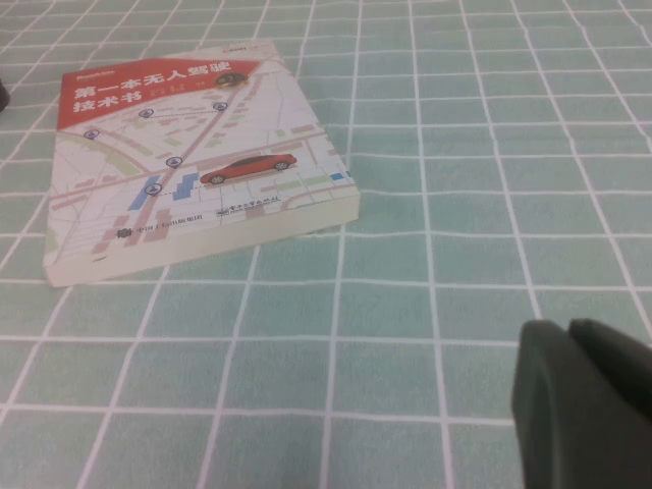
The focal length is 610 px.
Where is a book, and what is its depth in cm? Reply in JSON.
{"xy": [195, 153], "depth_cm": 39.4}
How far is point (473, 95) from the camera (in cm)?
45.6
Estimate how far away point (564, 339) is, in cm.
10.3
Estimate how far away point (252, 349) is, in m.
0.29
